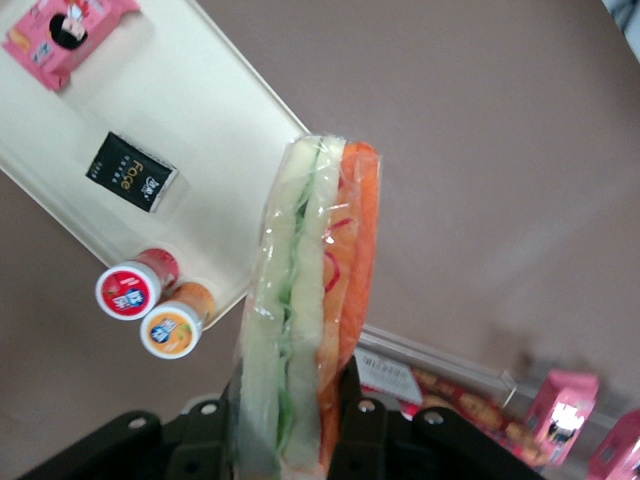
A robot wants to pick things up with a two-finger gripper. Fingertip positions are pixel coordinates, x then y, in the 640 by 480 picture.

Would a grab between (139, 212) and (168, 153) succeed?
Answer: Yes

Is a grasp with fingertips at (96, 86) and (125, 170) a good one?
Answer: No

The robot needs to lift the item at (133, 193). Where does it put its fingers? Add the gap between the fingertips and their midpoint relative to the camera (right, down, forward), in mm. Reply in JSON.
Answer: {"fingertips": [[120, 202], [153, 142]], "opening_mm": 75, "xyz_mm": [-202, -73, 412]}

